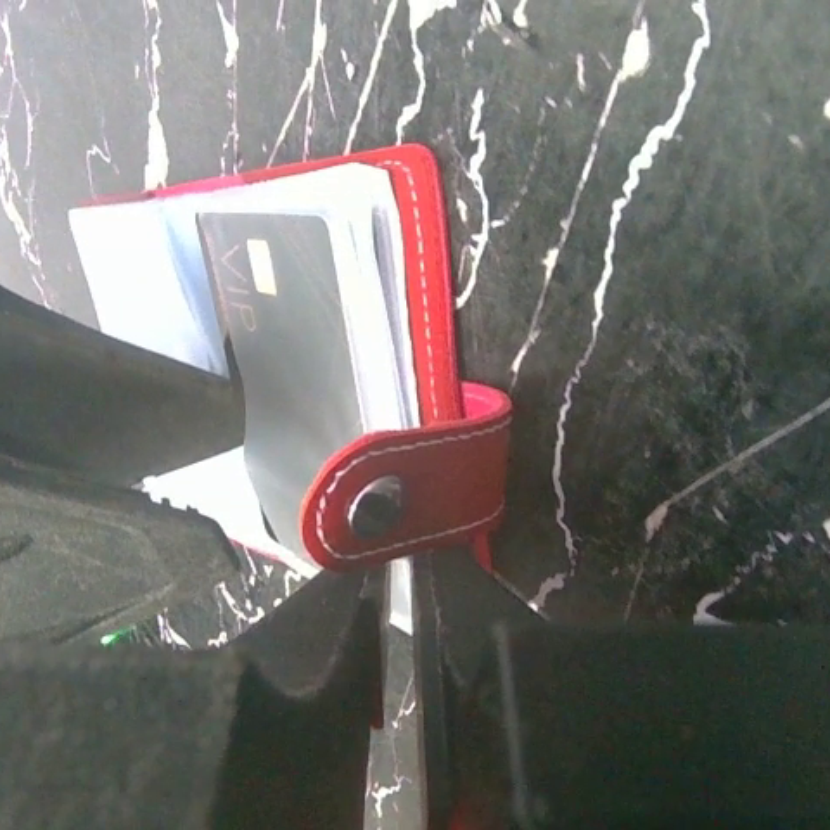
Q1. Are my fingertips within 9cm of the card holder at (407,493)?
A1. Yep

